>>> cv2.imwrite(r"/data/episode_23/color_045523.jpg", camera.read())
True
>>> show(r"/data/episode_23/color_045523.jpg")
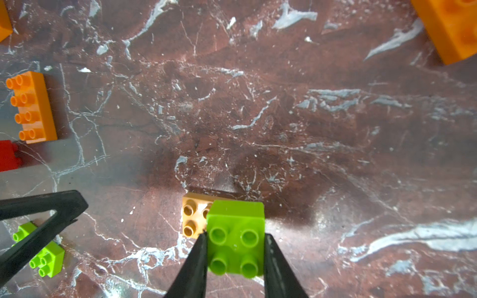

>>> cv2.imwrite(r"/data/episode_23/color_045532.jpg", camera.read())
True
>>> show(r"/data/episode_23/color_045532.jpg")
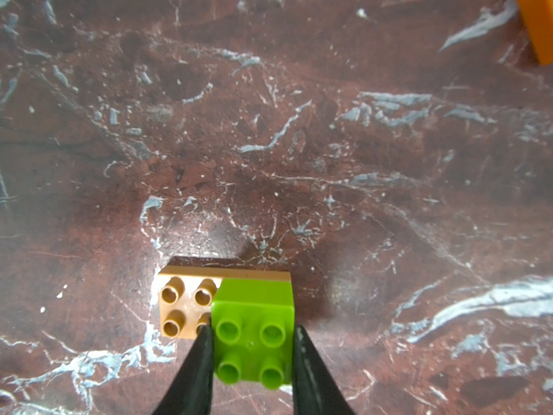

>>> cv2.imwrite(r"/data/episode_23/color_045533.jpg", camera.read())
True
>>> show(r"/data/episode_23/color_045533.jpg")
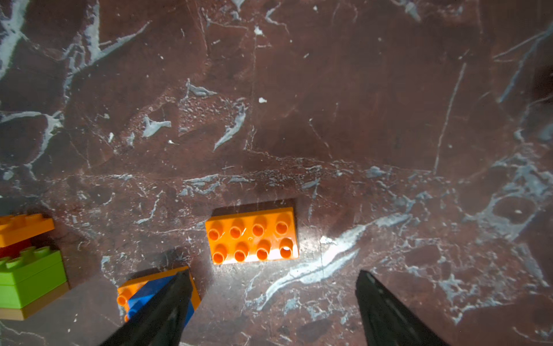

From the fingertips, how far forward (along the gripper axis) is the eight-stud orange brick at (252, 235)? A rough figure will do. Around 0.04m
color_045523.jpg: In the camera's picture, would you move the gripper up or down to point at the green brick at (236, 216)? Up
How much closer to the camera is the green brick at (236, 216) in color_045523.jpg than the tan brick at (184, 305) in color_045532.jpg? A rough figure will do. 0.02m
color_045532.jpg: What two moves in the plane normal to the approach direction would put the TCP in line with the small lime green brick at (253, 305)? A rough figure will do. Right by 0.00m, up by 0.02m
